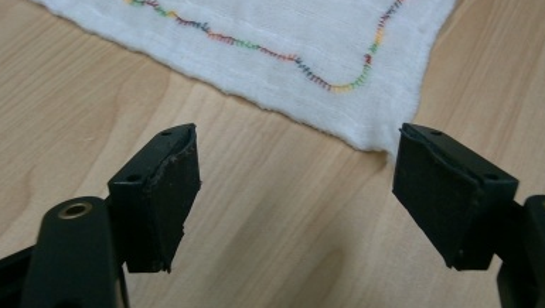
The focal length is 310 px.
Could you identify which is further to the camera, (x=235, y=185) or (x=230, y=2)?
(x=230, y=2)

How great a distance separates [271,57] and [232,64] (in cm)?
2.1

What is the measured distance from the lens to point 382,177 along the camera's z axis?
13.7 centimetres

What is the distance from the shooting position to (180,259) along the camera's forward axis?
12.3 centimetres

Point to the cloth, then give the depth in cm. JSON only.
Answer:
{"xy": [275, 41], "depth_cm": 17.2}

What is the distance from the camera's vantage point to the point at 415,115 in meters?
0.151

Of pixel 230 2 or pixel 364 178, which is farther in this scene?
pixel 230 2

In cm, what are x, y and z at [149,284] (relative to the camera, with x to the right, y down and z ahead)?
(-4.7, 5.1, 11.9)

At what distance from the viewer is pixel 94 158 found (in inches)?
5.57

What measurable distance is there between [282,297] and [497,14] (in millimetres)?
203

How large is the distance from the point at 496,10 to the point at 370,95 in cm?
10.7

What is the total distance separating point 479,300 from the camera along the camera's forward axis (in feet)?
0.378

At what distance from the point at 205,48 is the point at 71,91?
72 mm

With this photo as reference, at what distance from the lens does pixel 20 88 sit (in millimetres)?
159

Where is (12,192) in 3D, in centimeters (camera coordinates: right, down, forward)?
(-11.4, 1.7, 13.5)

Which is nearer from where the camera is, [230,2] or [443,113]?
[443,113]

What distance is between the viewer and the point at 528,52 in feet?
0.553

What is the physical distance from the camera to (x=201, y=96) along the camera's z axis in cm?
15.6
